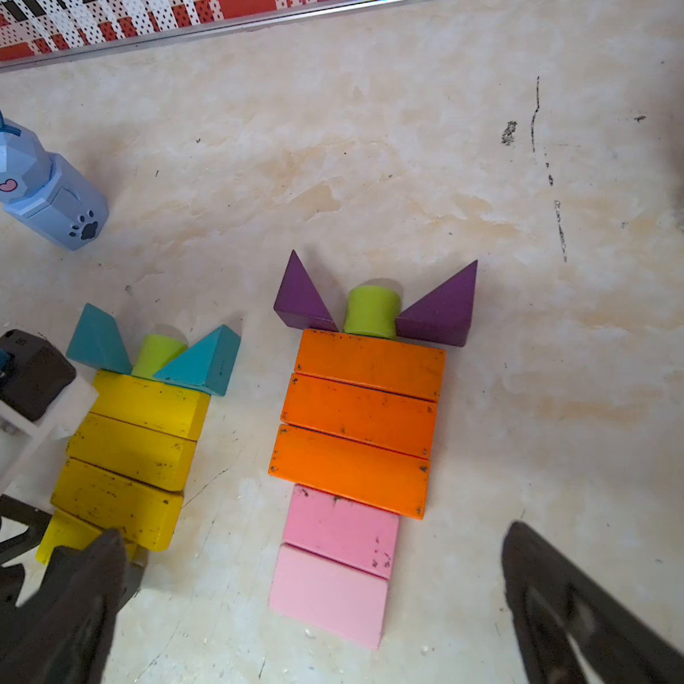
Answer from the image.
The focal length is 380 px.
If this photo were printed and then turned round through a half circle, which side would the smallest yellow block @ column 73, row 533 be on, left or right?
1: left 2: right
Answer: 2: right
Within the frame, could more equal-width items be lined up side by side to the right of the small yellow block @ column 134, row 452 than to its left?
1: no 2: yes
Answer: 2: yes
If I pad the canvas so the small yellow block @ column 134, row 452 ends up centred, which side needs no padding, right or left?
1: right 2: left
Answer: 1: right
